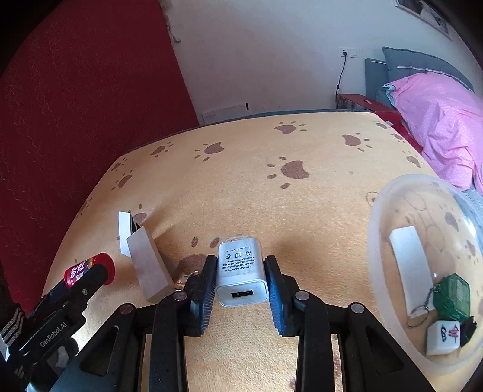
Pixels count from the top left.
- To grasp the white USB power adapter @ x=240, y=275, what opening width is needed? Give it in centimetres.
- Best guess: 2.6 centimetres.
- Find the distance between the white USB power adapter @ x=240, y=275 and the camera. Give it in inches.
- I'd estimate 3.7 inches.
